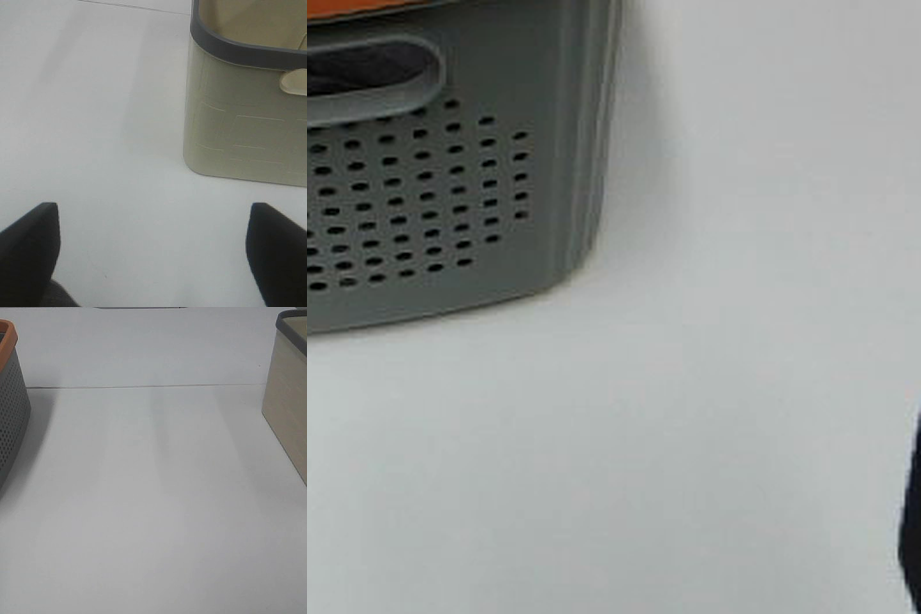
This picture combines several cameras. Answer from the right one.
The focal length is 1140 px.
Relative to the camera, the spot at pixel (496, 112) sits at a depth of 336 mm.
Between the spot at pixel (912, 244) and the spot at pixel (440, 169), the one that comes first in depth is the spot at pixel (440, 169).
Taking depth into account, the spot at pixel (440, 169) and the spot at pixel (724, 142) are 173 mm apart.
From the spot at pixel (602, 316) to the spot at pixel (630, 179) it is 70 mm.
